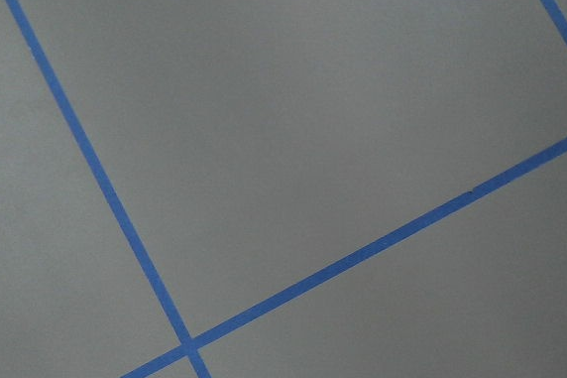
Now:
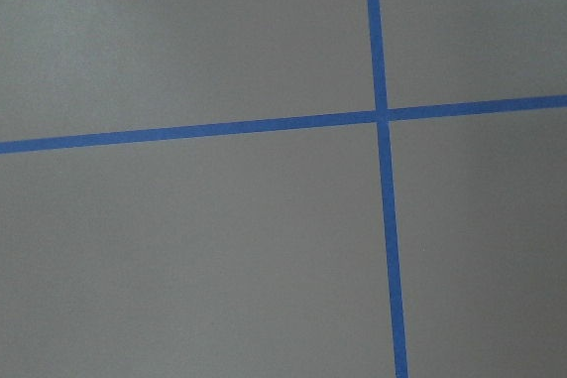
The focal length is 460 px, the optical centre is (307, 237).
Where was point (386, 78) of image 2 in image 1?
[179, 309]
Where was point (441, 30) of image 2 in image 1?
[209, 244]
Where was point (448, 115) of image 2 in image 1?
[249, 319]
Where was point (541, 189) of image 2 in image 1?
[361, 352]
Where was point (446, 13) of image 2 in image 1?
[207, 227]
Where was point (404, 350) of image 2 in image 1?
out of view
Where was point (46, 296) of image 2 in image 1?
out of view
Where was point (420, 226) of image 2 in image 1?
out of view
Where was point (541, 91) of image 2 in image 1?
[322, 262]
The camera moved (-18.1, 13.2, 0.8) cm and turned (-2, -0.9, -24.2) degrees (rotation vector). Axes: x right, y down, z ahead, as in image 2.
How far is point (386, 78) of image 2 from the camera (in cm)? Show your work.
Match in image 1: (179, 309)
Lens distortion: small
Corrected for the turn = (179, 309) rotated by (2, 0.9, 24.2) degrees = (172, 236)
Shift in x = 172 − 386 = -214 px
Pixels from centre = 172 − 307 = -135 px
Depth = (focal length × move right − pixels from centre × move ahead) ÷ shift = (460 × (-18.1) − (-135) × 0.8) ÷ (-214) = (-8326 − (-108)) ÷ (-214) = -8218 ÷ (-214) = 38.4 cm
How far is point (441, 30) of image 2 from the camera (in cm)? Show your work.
Match in image 1: (209, 244)
Lens distortion: small
Corrected for the turn = (209, 244) rotated by (2, 0.9, 24.2) degrees = (225, 189)
Shift in x = 225 − 441 = -216 px
Pixels from centre = 225 − 307 = -82 px
Depth = (focal length × move right − pixels from centre × move ahead) ÷ shift = (460 × (-18.1) − (-82) × 0.8) ÷ (-216) = (-8326 − (-65.6)) ÷ (-216) = -8260.4 ÷ (-216) = 38.2 cm
